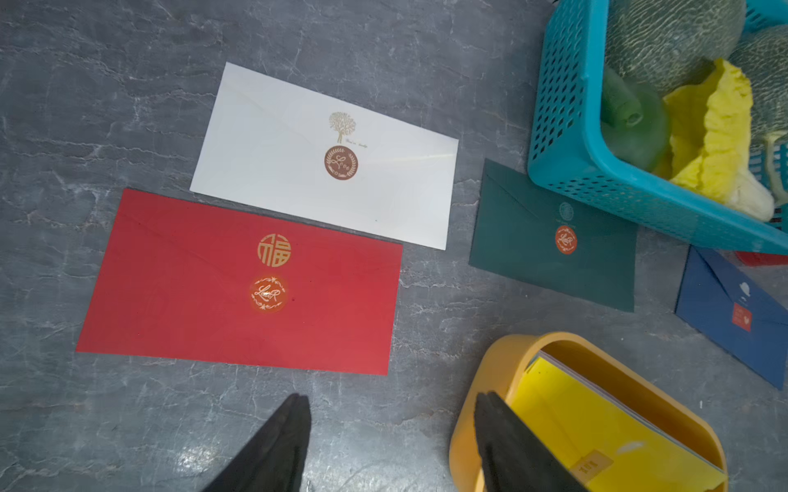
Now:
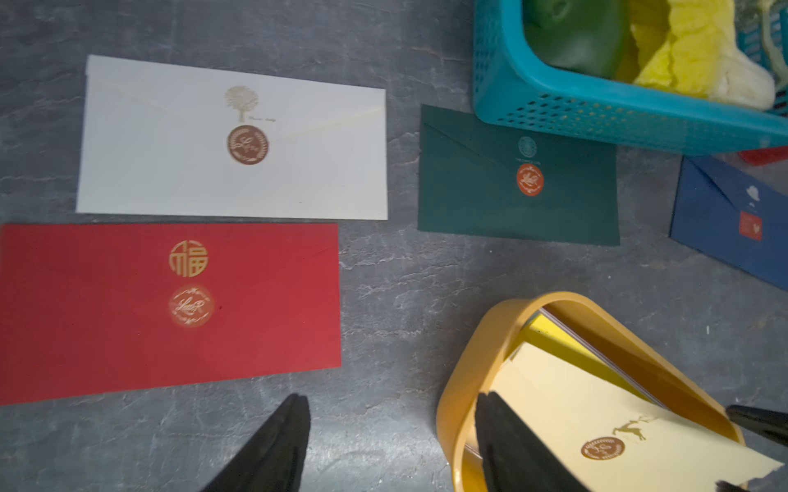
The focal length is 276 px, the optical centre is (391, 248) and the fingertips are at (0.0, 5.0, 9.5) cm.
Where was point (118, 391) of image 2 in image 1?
[189, 359]
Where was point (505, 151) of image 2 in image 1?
[548, 211]
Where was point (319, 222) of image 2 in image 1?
[388, 241]
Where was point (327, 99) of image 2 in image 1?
[411, 138]
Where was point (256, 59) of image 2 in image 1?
[359, 93]
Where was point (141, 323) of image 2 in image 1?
[222, 300]
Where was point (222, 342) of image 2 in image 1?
[288, 332]
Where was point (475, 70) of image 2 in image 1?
[534, 140]
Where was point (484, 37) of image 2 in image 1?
[550, 117]
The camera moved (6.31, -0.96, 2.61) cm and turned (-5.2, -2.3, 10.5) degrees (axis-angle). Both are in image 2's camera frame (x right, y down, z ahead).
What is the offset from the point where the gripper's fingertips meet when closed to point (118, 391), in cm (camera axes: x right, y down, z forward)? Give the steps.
Same point in image 1: (189, 359)
Lens distortion: small
With the camera's turn undone = (189, 359) rotated by (5.2, 2.3, -10.5) degrees = (232, 360)
Disparity in x = 232 − 118 = 114 px
Pixels from centre = 232 − 391 = -159 px
Depth = (focal length × move right − pixels from centre × move ahead) / disparity = (276 × 6.31 − (-159) × 2.61) / 114 = (1741.56 − (-414.99)) / 114 = 2156.55 / 114 = 18.9 cm
Right of the camera ≈ -18.7 cm
Down from the camera ≈ 9.2 cm
From the fingertips = (right, down, depth) − fingertips = (-18.7, 9.2, 18.9) − (0.0, 5.0, 9.5) = (-18.7, 4.2, 9.4) cm
Between the fingers? no
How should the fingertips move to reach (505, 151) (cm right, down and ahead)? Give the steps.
Same point in image 1: (548, 211)
Lens distortion: small
With the camera's turn undone = (548, 211) rotated by (5.2, 2.3, -10.5) degrees = (554, 153)
Disparity in x = 554 − 505 = 49 px
Pixels from centre = 554 − 391 = 163 px
Depth = (focal length × move right − pixels from centre × move ahead) / disparity = (276 × 6.31 − 163 × 2.61) / 49 = (1741.56 − 425.43) / 49 = 1316.13 / 49 = 26.9 cm
Right of the camera ≈ 11.1 cm
Down from the camera ≈ -8.9 cm
From the fingertips = (right, down, depth) − fingertips = (11.1, -8.9, 26.9) − (0.0, 5.0, 9.5) = (11.1, -13.9, 17.4) cm
Between the fingers? no
